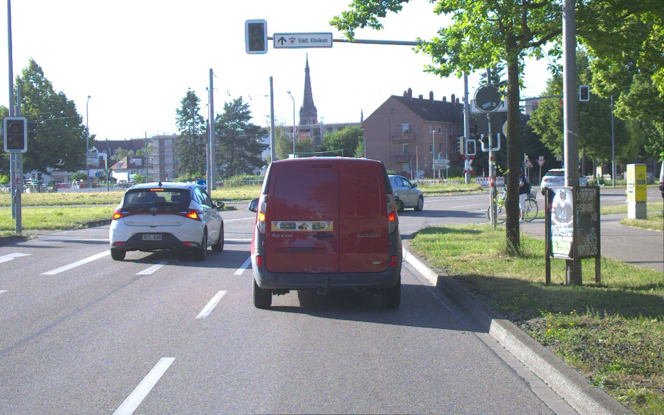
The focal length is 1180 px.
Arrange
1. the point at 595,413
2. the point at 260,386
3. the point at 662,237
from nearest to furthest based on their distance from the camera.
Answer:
the point at 595,413 → the point at 260,386 → the point at 662,237

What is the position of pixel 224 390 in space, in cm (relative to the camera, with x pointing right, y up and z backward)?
(-76, -136, -863)

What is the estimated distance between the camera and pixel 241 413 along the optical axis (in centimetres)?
782

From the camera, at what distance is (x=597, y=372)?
8571 mm

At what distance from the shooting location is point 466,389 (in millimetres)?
8800

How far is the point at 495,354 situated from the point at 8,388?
425 cm

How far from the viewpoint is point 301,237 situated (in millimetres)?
13061

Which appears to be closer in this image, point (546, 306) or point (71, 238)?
point (546, 306)

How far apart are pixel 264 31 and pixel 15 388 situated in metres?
26.7

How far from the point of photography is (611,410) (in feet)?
24.3

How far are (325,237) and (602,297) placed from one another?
3.14 meters

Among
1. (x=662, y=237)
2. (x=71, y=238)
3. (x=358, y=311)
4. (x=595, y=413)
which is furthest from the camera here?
(x=71, y=238)

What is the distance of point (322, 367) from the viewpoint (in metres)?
9.77

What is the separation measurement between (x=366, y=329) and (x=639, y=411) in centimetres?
505

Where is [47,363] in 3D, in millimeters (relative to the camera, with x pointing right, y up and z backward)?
(-2340, -1324, -9817)

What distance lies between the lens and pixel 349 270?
42.8 feet

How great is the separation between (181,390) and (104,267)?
12.0 metres

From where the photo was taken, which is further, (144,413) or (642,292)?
(642,292)

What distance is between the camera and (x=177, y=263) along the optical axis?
21.1 m

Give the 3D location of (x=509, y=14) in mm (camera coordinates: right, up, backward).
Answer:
(2644, 2751, -17398)

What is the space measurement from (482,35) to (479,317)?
6617mm

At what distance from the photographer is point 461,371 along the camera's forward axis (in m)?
9.65

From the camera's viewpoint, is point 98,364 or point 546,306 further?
point 546,306
